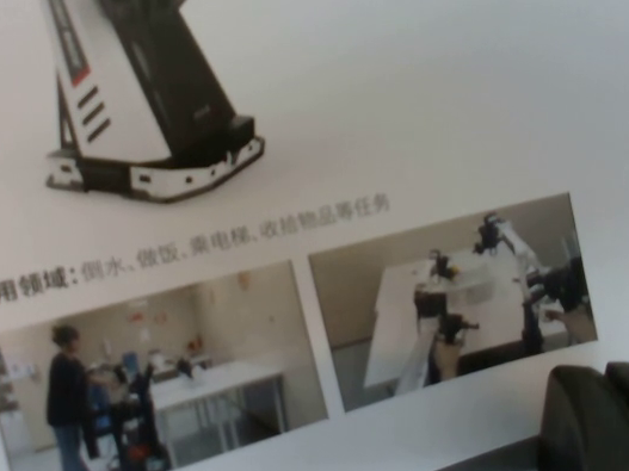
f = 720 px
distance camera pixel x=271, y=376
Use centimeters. 12 cm.
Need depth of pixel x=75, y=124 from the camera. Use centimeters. 11 cm.
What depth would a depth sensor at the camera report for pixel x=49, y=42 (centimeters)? 11 cm.
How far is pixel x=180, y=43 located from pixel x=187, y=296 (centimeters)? 4 cm.
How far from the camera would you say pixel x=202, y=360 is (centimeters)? 11 cm.
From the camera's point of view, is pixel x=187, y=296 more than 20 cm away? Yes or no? No.
